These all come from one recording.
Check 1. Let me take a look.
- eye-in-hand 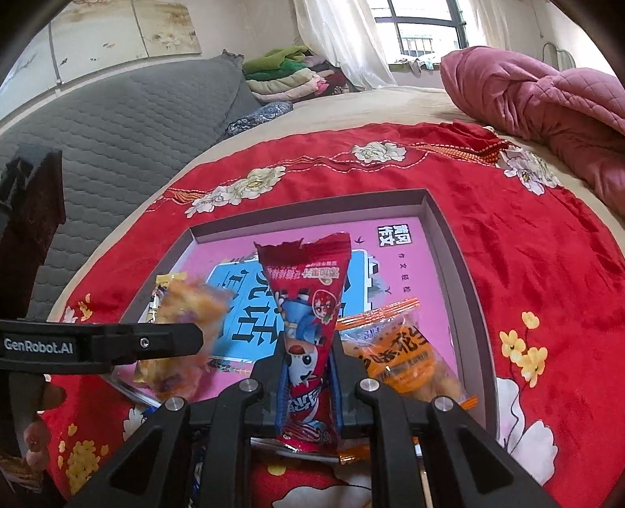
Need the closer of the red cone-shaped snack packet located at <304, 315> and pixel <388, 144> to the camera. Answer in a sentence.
Between the red cone-shaped snack packet located at <304, 315> and pixel <388, 144>, the one that comes first in depth is the red cone-shaped snack packet located at <304, 315>.

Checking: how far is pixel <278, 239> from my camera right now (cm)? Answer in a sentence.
Along the camera's viewing axis, pixel <278, 239> is 26.8 centimeters out.

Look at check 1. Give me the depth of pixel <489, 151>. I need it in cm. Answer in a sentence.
The camera's distance to pixel <489, 151> comes out to 29.4 centimeters.

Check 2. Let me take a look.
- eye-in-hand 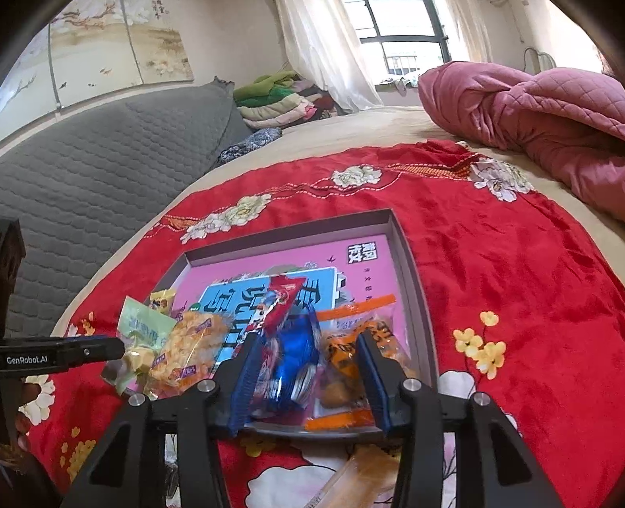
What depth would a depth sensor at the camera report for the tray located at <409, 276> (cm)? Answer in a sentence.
The camera sees the tray located at <409, 276> at a depth of 18.4 centimeters.

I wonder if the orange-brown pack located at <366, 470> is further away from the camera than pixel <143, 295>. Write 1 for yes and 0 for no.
0

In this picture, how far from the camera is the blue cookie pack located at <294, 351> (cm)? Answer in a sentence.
The blue cookie pack located at <294, 351> sits 12.1 centimeters from the camera.

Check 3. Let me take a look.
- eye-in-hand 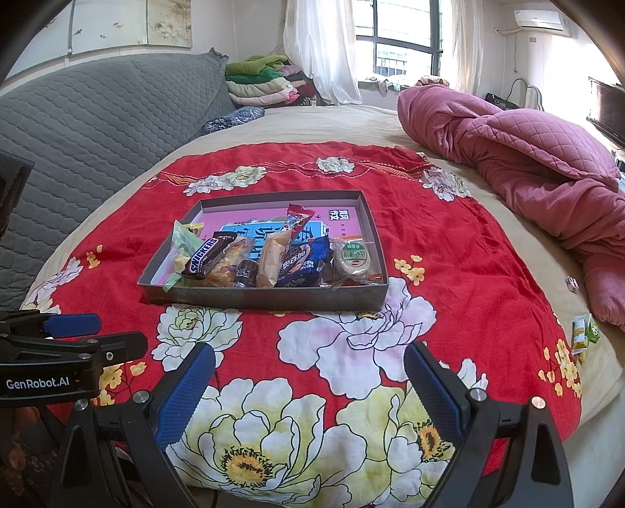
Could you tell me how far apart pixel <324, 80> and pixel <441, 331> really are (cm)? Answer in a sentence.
Pixel <441, 331> lies at a distance from pixel <324, 80> of about 272.0 centimeters.

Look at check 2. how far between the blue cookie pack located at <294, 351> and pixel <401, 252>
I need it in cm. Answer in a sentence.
The distance from the blue cookie pack located at <294, 351> to pixel <401, 252> is 14.1 centimeters.

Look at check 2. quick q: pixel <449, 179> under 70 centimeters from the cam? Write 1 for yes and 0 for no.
1

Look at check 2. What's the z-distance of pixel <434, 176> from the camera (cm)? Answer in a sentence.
The camera depth at pixel <434, 176> is 35.5 centimeters.

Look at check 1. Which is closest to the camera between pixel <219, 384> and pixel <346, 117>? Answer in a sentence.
In the depth comparison of pixel <219, 384> and pixel <346, 117>, the closer one is pixel <219, 384>.

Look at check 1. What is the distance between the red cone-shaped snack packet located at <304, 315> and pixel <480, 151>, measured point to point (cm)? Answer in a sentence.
The distance separating the red cone-shaped snack packet located at <304, 315> and pixel <480, 151> is roughly 40.8 centimeters.

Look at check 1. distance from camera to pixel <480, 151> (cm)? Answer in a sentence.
Looking through the camera, pixel <480, 151> is about 30.7 centimeters away.

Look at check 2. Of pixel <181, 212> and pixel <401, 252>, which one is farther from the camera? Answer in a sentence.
Of pixel <401, 252> and pixel <181, 212>, the more distant from the viewpoint is pixel <181, 212>.

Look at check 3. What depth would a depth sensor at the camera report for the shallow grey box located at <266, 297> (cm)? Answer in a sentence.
As far as I can tell, the shallow grey box located at <266, 297> is 24.3 centimeters from the camera.

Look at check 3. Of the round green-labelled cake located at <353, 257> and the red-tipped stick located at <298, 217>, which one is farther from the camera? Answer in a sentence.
Of the red-tipped stick located at <298, 217> and the round green-labelled cake located at <353, 257>, the more remote from the camera is the red-tipped stick.

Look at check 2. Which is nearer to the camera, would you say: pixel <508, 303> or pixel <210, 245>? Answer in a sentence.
Weighing pixel <508, 303> against pixel <210, 245> for camera distance, the nearer is pixel <508, 303>.

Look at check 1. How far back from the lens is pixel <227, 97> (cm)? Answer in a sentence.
The distance between the lens and pixel <227, 97> is 116.2 centimeters.

